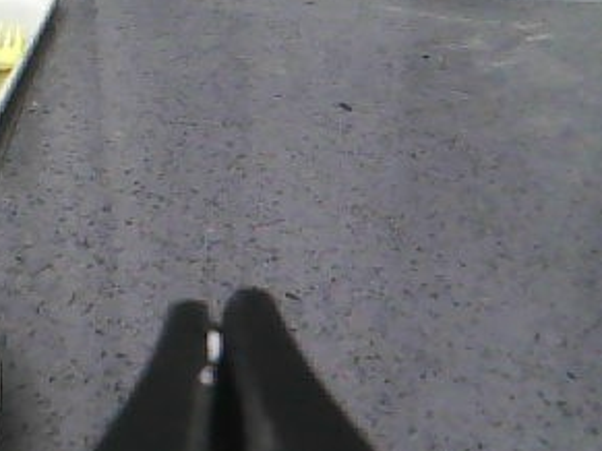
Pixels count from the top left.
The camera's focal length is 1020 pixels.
**Estimate the camera's range to point (241, 197). Round it.**
About 45 centimetres

**Estimate the camera's range to point (369, 160). Round it.**
About 49 centimetres

**Estimate the camera's range to point (342, 278). Round it.**
About 41 centimetres

**Estimate the camera's range to point (81, 141). Round it.**
About 48 centimetres

**Estimate the camera's range to point (373, 121). Round it.**
About 53 centimetres

**Estimate the camera's range to point (147, 58). Round it.**
About 57 centimetres

